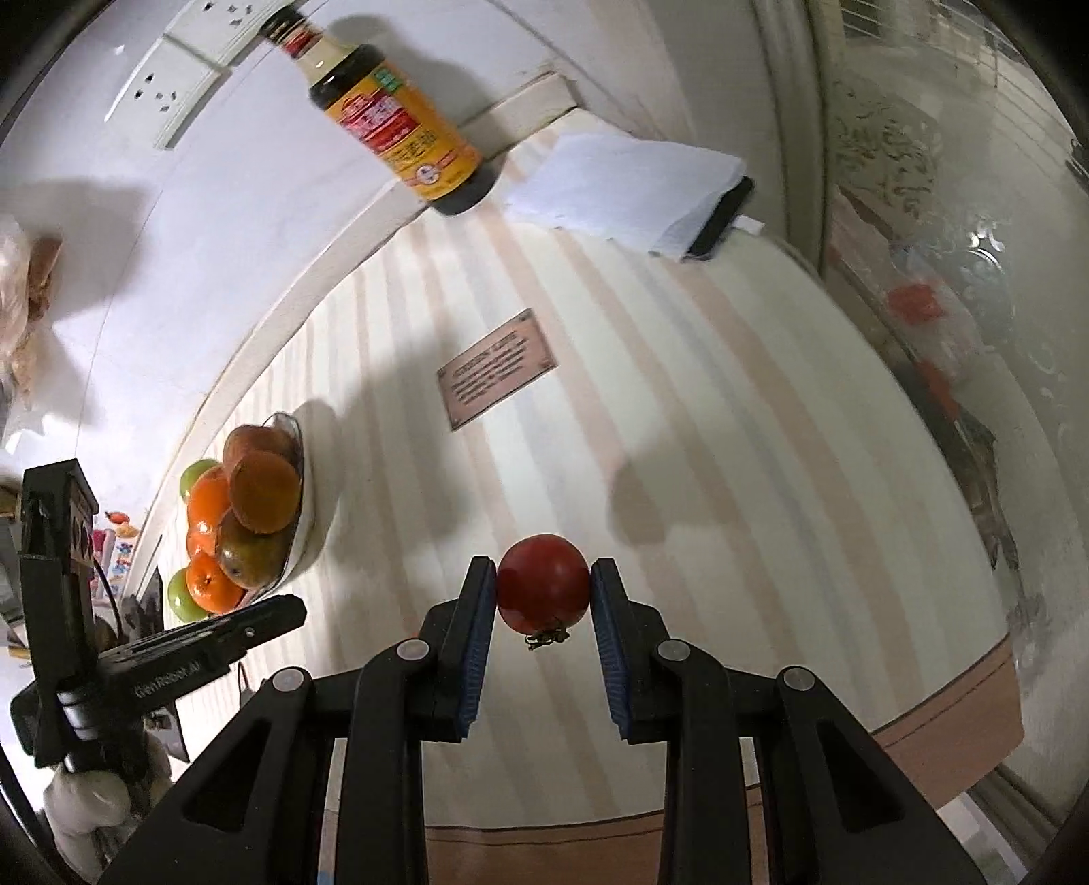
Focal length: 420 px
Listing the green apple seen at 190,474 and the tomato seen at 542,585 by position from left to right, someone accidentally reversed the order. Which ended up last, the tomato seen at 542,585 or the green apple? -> the green apple
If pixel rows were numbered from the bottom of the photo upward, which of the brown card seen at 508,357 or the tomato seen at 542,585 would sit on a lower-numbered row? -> the tomato
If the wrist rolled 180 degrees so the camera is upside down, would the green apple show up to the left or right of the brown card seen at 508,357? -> right
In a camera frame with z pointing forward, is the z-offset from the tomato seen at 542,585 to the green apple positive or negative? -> positive
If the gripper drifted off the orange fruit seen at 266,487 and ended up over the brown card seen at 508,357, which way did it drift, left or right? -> right
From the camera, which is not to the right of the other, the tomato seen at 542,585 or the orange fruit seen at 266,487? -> the orange fruit
